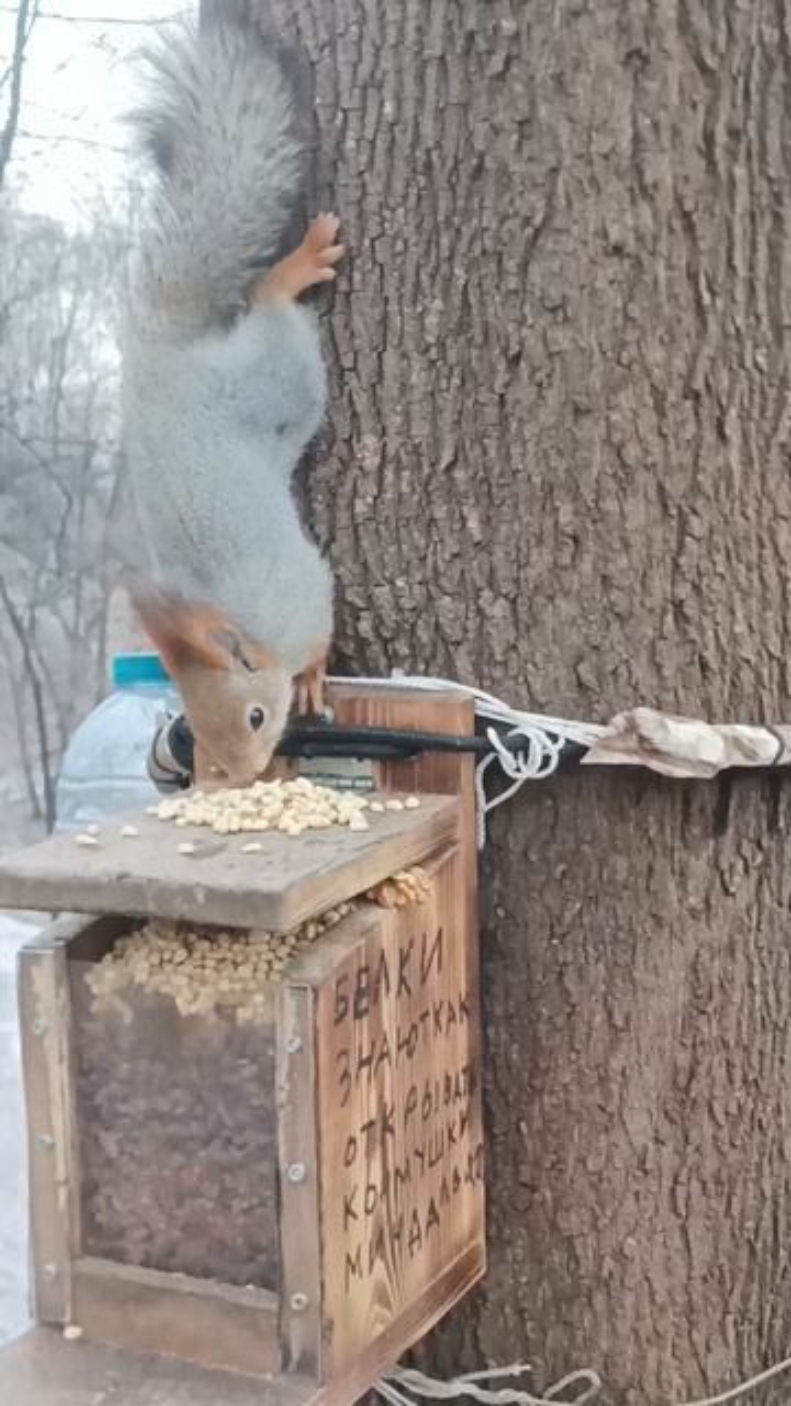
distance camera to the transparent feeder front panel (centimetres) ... 94.8
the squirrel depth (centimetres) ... 104.9
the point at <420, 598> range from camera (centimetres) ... 108.4
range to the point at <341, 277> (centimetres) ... 107.5
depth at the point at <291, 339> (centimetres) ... 106.3
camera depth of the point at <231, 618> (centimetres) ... 104.8
